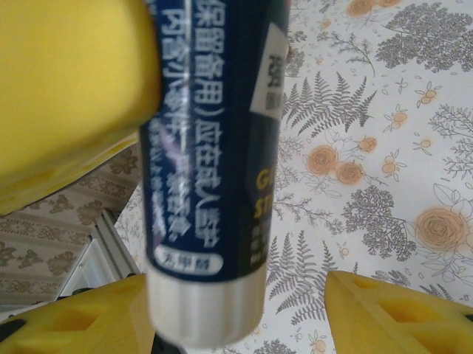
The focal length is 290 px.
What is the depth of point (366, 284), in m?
0.081
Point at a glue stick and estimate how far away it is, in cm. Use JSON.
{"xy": [209, 144], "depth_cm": 4.2}
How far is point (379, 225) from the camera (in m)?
0.299
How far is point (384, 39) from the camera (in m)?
0.367
